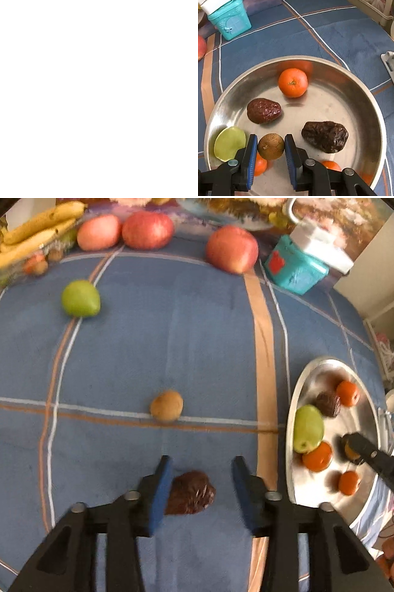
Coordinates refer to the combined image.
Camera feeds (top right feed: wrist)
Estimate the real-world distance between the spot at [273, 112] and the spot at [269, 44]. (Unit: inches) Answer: It comes to 5.6 inches.
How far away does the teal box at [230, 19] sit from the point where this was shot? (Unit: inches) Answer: Close to 8.5 inches.
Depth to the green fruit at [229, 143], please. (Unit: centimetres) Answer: Looks like 13.6 centimetres.
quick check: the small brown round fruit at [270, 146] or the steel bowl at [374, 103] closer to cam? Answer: Going with the small brown round fruit.
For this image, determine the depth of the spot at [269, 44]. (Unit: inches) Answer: Depth: 9.2 inches.
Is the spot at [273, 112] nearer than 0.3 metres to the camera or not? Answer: yep
